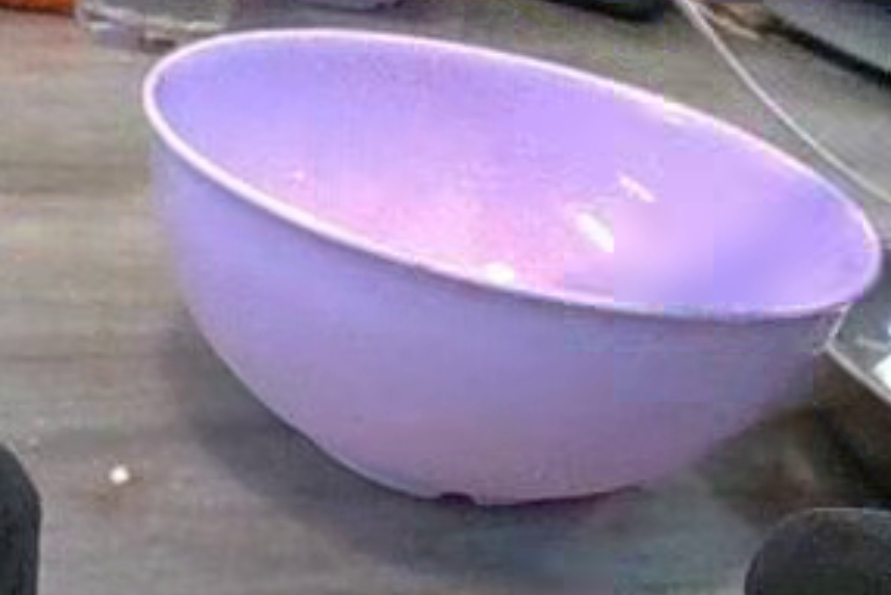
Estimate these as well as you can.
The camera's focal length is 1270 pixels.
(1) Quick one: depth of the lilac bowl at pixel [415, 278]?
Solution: Roughly 19.1 centimetres.
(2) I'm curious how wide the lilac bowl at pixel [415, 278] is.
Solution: Roughly 11.6 centimetres.
